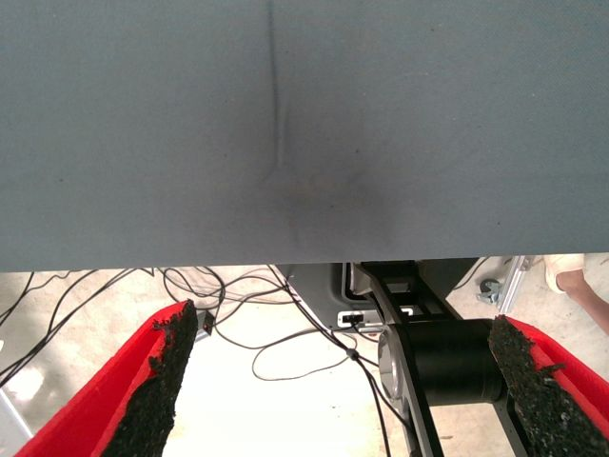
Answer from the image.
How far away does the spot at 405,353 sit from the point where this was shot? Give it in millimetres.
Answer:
509
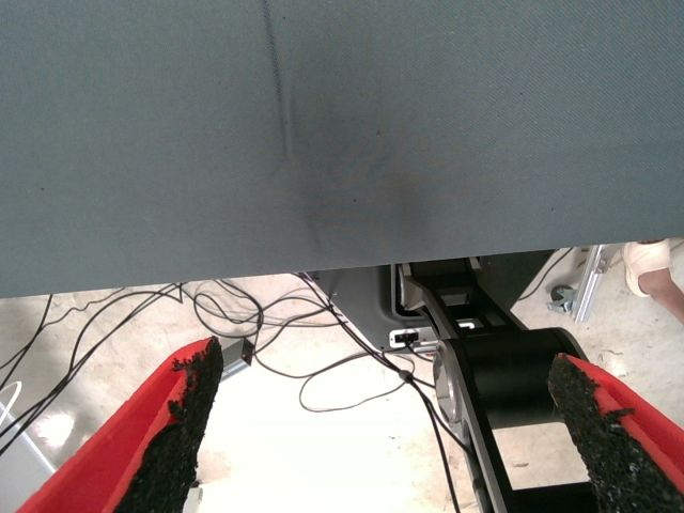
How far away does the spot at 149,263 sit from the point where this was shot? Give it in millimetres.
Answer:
237
